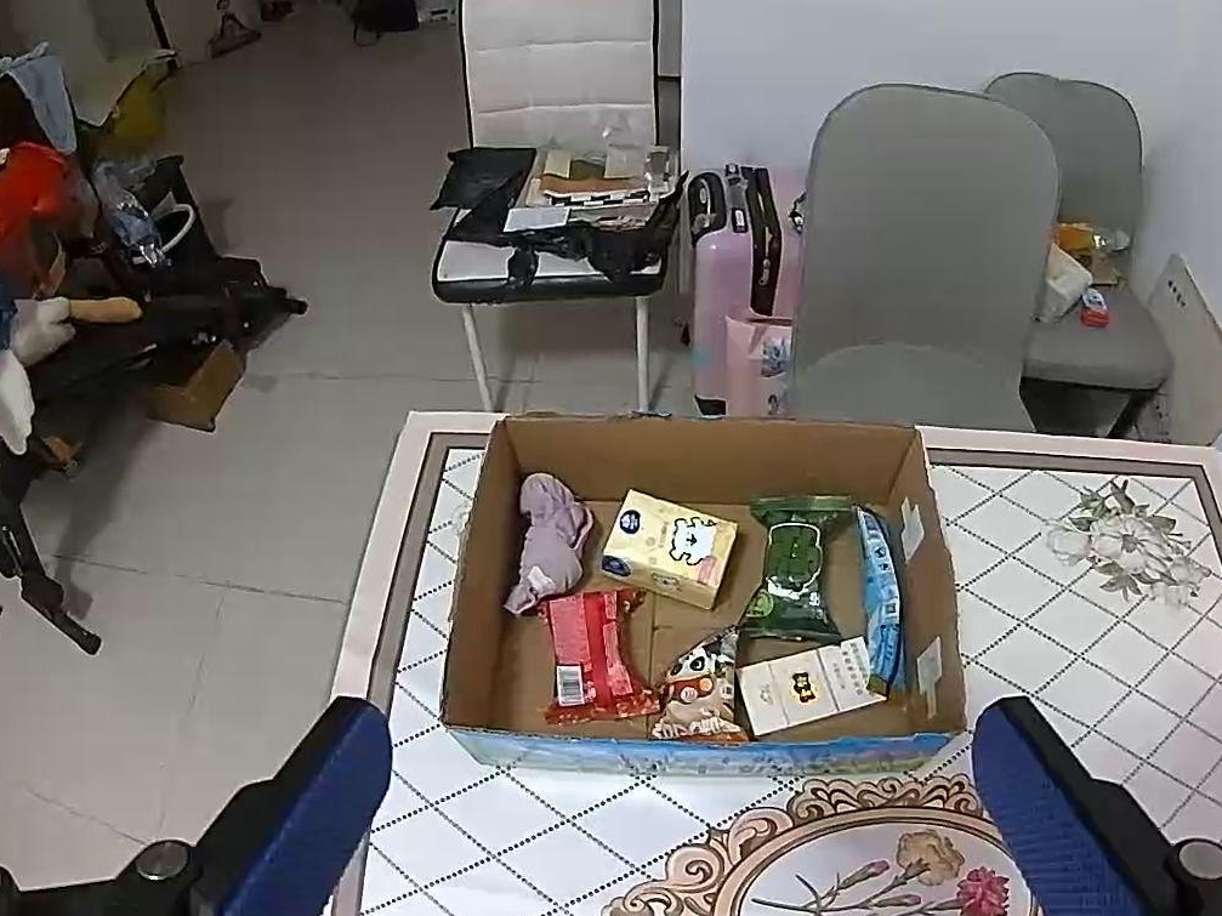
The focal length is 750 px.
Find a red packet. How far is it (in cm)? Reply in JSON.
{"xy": [587, 624], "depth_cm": 56.8}
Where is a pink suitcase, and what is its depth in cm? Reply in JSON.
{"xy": [743, 218], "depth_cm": 130.0}
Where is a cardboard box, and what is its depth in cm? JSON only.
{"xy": [709, 465], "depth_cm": 62.9}
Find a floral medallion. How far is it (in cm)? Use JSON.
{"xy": [870, 914], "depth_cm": 47.6}
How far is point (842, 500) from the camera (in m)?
0.622
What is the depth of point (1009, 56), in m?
1.163
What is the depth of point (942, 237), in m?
1.037
